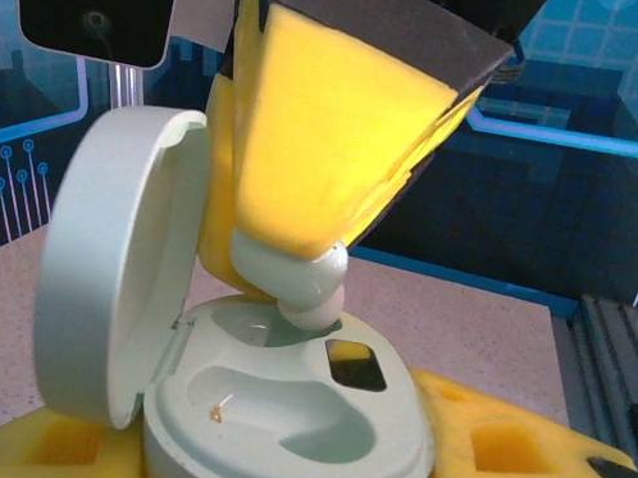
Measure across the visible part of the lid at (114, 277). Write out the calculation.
Real size ≈ 4.0 cm
Endpoints: (90, 419), (145, 107)
Apparent size = sqrt((145 - 90)^2 + (419 - 107)^2) = 317 px
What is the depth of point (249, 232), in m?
0.079
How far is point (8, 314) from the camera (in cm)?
54.3
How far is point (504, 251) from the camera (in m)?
0.687
